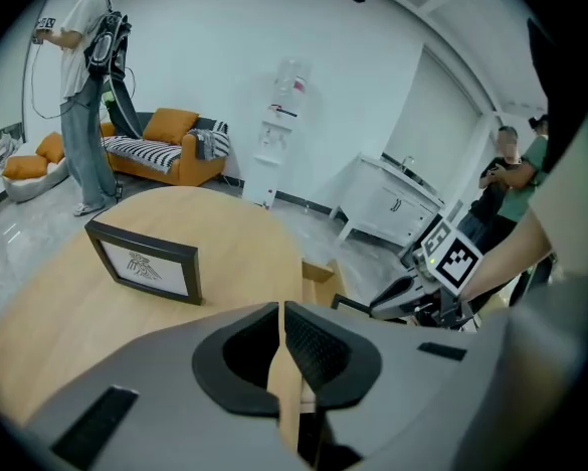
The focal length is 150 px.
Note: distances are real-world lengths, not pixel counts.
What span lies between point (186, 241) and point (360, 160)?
5.603 ft

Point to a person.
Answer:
(86,99)

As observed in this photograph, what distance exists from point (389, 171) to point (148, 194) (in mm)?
1476

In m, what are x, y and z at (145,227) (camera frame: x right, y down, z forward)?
(-0.317, -0.014, 0.241)

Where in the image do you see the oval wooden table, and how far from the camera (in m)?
(232,233), 0.338 m

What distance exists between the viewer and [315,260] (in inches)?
44.00

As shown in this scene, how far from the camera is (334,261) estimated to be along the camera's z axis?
490 mm

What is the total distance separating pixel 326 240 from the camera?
55.72 inches

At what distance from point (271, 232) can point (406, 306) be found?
330mm

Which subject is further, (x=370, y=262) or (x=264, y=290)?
(x=370, y=262)

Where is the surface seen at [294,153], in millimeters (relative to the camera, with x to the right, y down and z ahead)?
(8, -847, 1453)

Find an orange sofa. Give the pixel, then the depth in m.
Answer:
(168, 144), 0.962 m

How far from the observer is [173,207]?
0.322 meters

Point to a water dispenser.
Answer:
(281, 118)

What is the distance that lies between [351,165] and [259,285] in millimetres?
1696

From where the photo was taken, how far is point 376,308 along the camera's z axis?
23.7 cm

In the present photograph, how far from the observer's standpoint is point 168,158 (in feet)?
2.598

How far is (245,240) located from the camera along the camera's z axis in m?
0.340

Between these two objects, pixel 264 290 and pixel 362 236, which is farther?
pixel 362 236

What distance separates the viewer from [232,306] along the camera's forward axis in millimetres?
213

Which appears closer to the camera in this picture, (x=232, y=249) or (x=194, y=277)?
(x=194, y=277)
